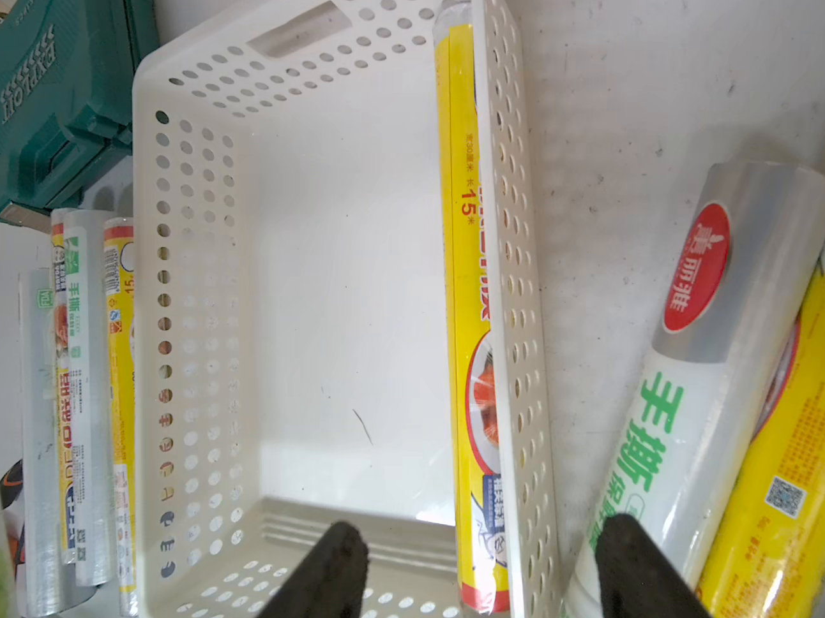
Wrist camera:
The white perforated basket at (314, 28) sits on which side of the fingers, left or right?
Left
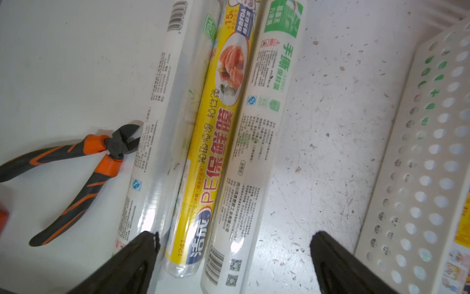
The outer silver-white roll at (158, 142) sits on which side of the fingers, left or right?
Left
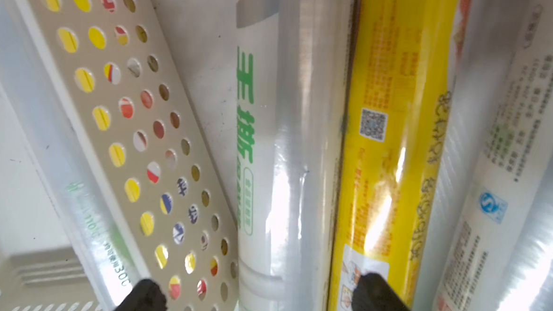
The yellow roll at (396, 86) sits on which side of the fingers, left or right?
Right
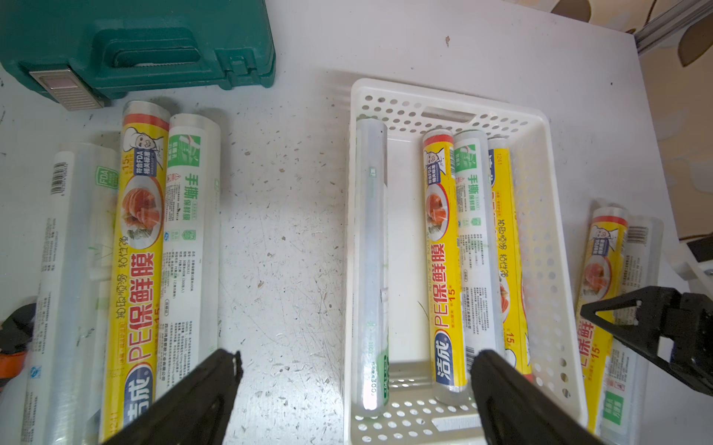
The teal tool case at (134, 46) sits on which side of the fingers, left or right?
Left
